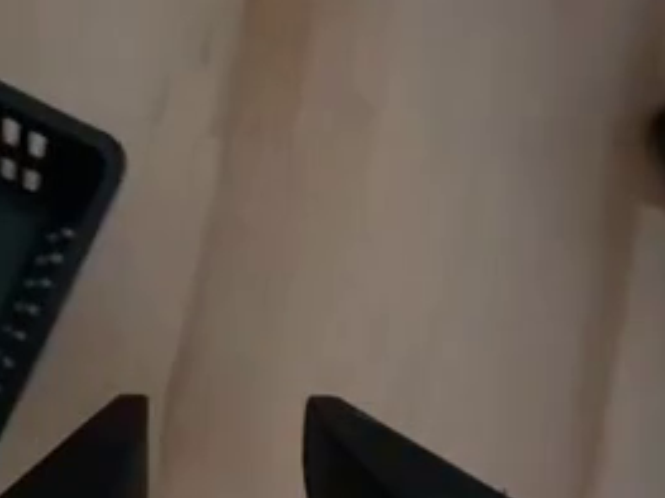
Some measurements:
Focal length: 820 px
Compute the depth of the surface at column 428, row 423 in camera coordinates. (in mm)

~253 mm

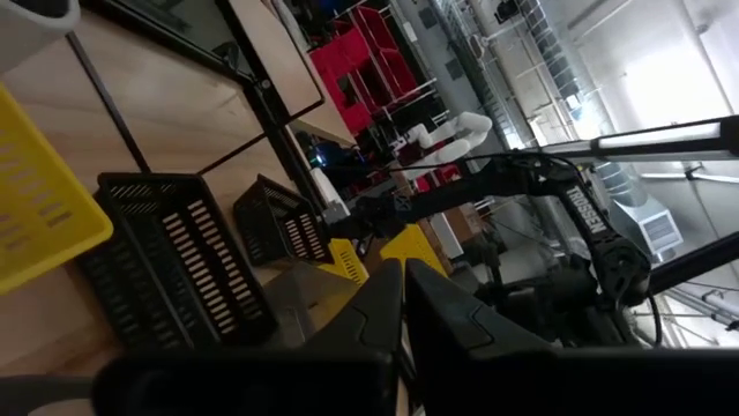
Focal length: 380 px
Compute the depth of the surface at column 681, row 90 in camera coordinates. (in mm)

~2294 mm

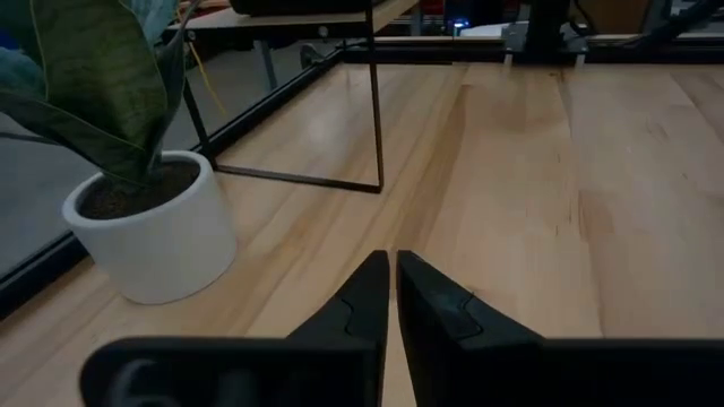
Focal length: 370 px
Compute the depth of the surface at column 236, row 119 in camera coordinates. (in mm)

~465 mm

